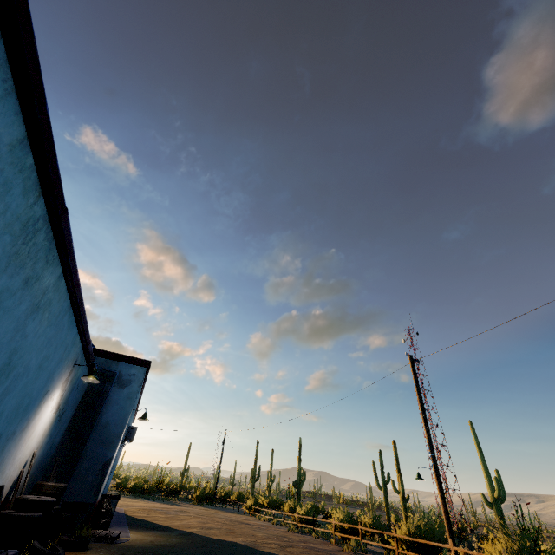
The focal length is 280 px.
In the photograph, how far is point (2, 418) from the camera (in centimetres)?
439

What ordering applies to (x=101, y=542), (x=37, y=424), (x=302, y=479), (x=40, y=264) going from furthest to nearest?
(x=302, y=479)
(x=101, y=542)
(x=37, y=424)
(x=40, y=264)

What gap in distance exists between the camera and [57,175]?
342cm

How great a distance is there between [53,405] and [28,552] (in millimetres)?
2690

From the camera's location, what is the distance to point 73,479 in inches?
320

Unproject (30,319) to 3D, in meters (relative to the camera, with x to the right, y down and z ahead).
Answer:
(-3.72, 0.63, 4.18)

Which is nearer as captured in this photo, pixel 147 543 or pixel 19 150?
pixel 19 150

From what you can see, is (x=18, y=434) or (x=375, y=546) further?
(x=375, y=546)

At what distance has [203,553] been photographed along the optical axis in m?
7.38

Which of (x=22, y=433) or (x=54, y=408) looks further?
(x=54, y=408)

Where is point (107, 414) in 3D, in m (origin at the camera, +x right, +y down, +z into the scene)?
(-5.68, 4.58, 9.30)

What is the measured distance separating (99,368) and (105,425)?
74.8 inches

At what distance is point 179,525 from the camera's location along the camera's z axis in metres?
12.9

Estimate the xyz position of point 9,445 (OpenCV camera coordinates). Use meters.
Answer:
(-4.82, 3.01, 4.98)

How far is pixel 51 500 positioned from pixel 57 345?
10.00 feet

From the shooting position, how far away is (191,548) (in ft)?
26.2

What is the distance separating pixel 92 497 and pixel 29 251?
844cm

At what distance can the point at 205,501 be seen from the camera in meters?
37.3

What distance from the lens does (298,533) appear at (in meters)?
17.9

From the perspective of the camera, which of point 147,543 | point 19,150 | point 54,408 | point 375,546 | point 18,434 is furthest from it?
point 375,546

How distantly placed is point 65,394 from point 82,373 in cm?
105

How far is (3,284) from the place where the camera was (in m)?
3.28

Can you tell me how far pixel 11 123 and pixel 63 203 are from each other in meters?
1.34
